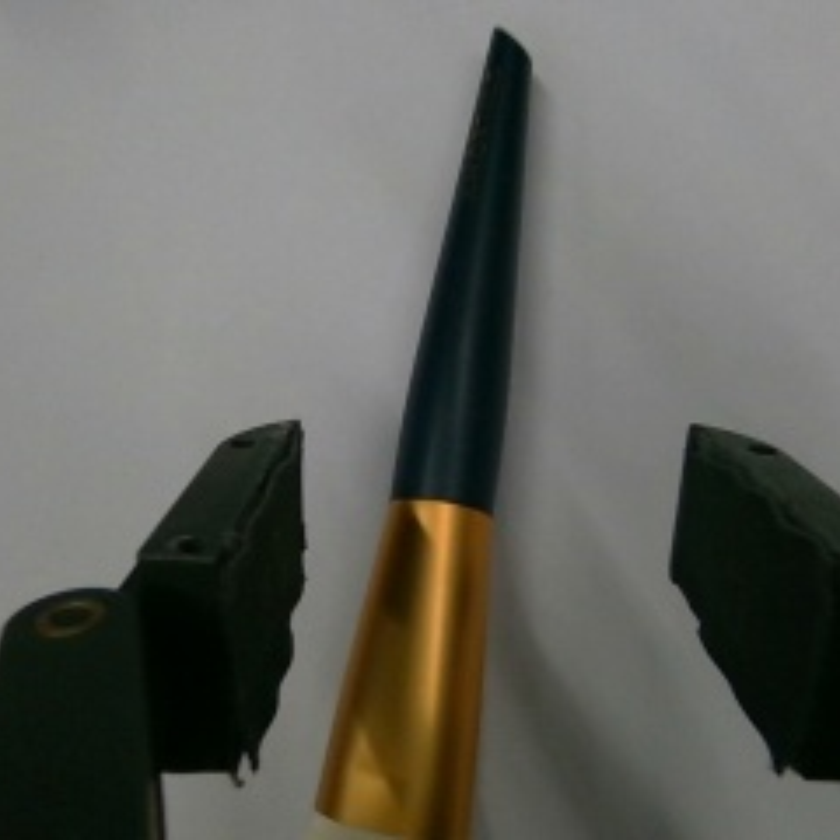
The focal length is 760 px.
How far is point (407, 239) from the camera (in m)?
0.15
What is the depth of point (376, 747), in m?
0.10
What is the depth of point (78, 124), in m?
0.16
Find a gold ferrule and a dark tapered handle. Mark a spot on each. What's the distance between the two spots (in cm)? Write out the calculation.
Gold ferrule: pixel (411, 645), depth ≈ 11.0 cm
Dark tapered handle: pixel (467, 330), depth ≈ 12.7 cm
Difference in the image plane ≈ 4.8 cm
Depth difference = 12.7 - 11.0 = 1.7 cm
Straight-line distance = sqrt(difference in the image plane^2 + depth difference^2) = sqrt(4.8^2 + 1.7^2) = 5.1 cm
